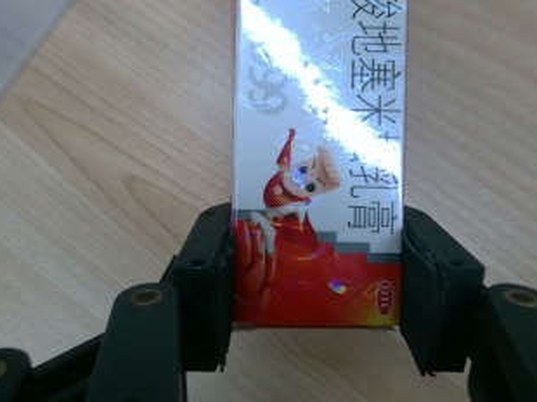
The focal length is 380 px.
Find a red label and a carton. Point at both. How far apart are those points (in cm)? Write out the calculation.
Red label: pixel (385, 288), depth ≈ 8.8 cm
Carton: pixel (319, 97), depth ≈ 8.8 cm
Offset in the image plane ≈ 4.7 cm
Depth offset = 8.8 − 8.8 = 0.0 cm
Straight-line distance = √(offset in the image plane² + depth offset²) = √(4.7² + 0.0²) = 4.7 cm
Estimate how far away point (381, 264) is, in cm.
8.8
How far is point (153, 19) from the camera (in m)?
0.143
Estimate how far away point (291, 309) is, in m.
0.088
